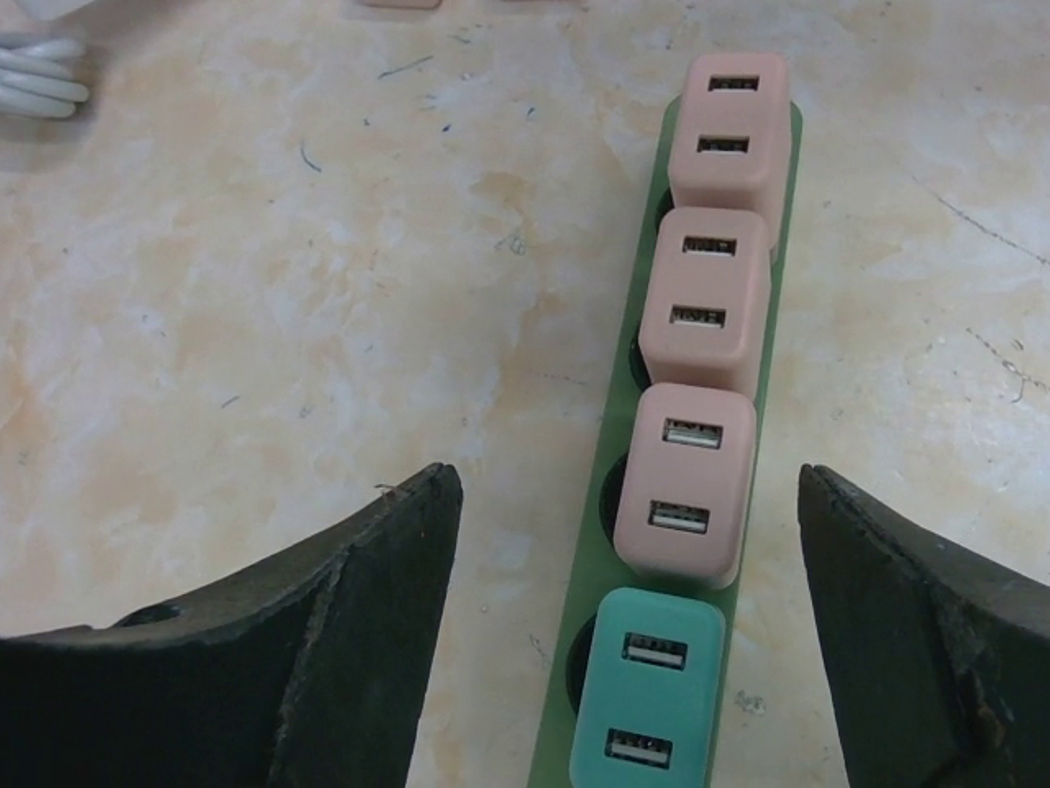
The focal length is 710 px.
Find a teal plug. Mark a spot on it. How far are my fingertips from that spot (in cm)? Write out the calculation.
Where the fingertips would meet: at (626, 486), depth ≈ 14.9 cm
Teal plug: at (647, 718), depth ≈ 13.5 cm
Forward = object depth - fingertip depth = 13.5 - 14.9 = -1.4 cm
Right of the fingertips ≈ 0.4 cm
Down from the fingertips ≈ 4.3 cm
Distance = sqrt(forward^2 + right^2 + down^2) = sqrt((-1.4)^2 + 0.4^2 + 4.3^2) = 4.5 cm
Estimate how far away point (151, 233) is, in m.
0.286
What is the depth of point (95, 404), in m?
0.265
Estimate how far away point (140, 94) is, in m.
0.310
